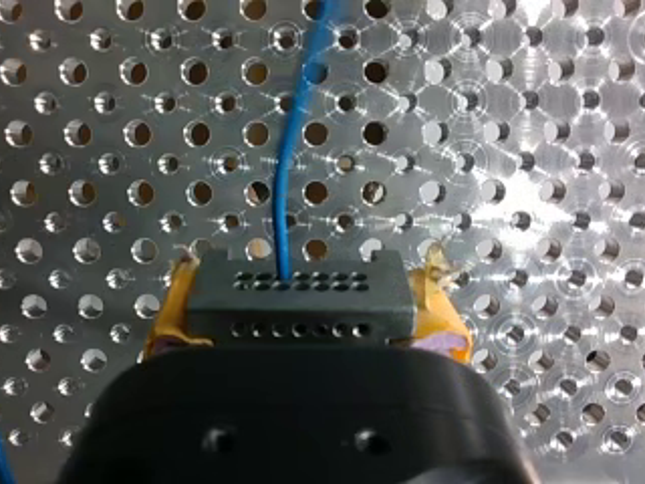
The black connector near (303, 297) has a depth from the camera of 4.4 in.
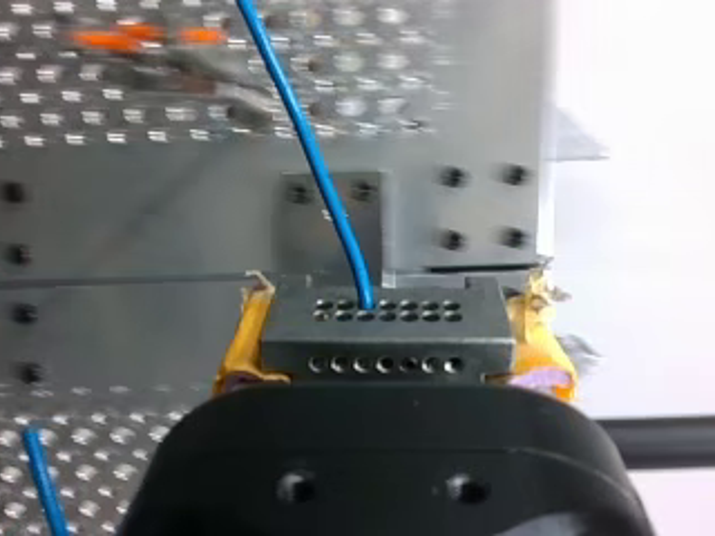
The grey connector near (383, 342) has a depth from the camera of 4.4 in.
